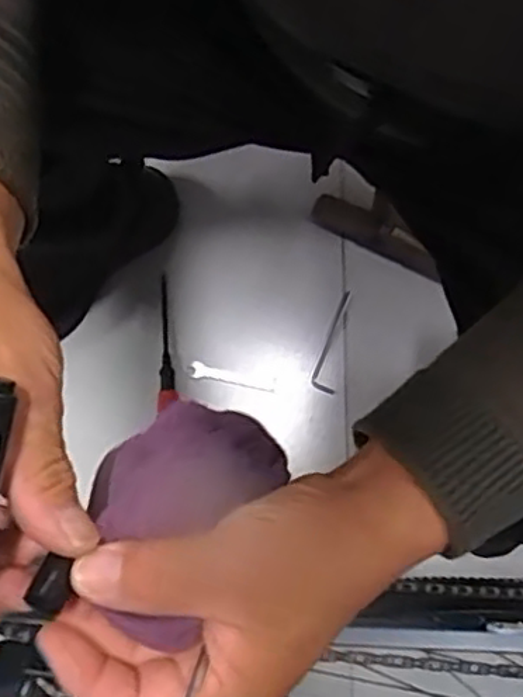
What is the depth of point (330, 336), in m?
0.921
